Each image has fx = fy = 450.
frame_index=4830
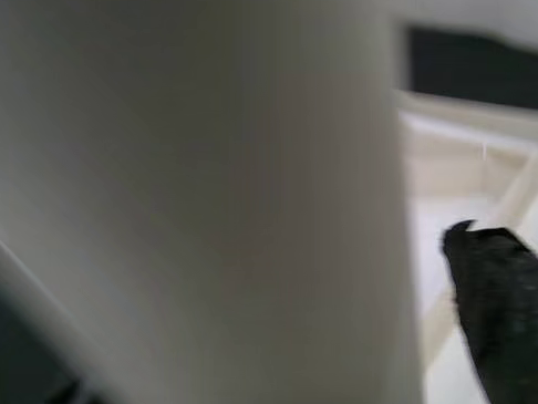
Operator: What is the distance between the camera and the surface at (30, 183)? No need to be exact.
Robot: 3 in.
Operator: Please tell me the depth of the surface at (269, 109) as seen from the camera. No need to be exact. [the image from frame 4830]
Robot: 3 in.
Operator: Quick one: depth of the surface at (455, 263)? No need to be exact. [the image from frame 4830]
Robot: 3 in.
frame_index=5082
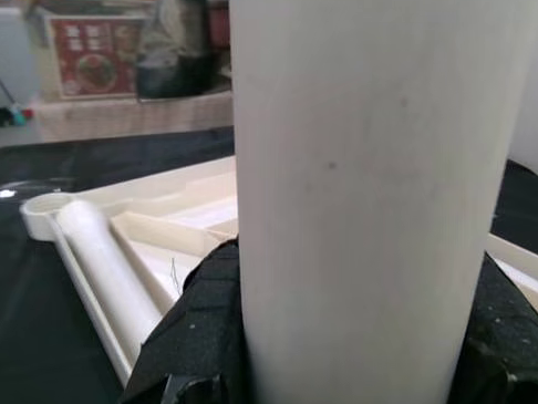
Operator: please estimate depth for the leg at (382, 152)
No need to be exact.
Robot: 2 in.
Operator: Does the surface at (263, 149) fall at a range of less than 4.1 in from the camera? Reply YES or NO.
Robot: YES.
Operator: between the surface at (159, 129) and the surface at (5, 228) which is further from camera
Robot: The surface at (159, 129).
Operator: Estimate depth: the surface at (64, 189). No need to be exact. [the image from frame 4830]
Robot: 3 in.
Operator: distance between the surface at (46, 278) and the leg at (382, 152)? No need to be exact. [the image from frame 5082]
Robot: 17 in.
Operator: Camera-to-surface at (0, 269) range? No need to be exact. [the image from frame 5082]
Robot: 17 in.
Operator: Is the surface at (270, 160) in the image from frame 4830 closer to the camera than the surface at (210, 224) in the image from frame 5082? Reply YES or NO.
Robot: YES.
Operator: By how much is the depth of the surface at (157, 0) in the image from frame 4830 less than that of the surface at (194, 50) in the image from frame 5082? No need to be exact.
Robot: 38 in.
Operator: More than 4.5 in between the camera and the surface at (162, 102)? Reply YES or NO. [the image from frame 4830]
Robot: NO.
